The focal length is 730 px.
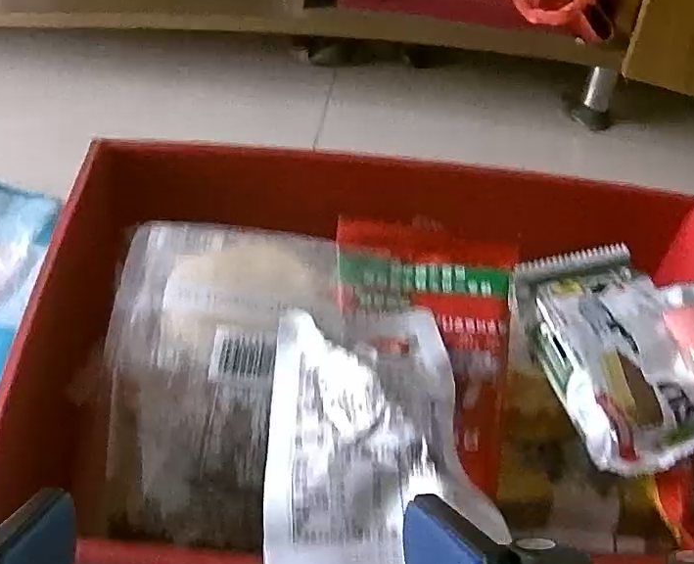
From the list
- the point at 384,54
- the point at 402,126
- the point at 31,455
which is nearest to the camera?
the point at 31,455

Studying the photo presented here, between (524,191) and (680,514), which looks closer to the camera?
(680,514)

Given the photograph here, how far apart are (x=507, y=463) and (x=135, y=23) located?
791 millimetres

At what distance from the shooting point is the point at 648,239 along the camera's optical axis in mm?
340

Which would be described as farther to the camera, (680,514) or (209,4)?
(209,4)

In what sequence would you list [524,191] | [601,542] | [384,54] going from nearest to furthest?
[601,542] → [524,191] → [384,54]

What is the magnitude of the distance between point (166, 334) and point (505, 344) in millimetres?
111

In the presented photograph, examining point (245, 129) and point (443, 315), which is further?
point (245, 129)

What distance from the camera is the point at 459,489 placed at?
0.19m

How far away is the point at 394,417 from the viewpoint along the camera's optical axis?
199 millimetres

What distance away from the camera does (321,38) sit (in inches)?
38.56

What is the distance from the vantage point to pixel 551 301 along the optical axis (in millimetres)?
248

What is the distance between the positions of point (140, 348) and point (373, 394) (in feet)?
0.26

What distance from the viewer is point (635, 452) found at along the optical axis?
0.22 m

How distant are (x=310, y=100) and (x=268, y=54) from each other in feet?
0.43

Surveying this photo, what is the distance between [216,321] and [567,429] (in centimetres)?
12.5

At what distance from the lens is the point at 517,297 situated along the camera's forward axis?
257 millimetres

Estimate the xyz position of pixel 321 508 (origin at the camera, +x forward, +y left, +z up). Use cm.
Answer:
(18.5, 0.6, -5.9)

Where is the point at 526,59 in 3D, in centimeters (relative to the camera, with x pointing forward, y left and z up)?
(108.1, -28.3, 34.5)

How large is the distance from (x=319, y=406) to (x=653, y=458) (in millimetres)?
109

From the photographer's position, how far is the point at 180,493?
0.728ft

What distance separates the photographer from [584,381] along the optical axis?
0.23m

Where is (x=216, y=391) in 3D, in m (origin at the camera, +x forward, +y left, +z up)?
(0.226, 0.041, -0.034)
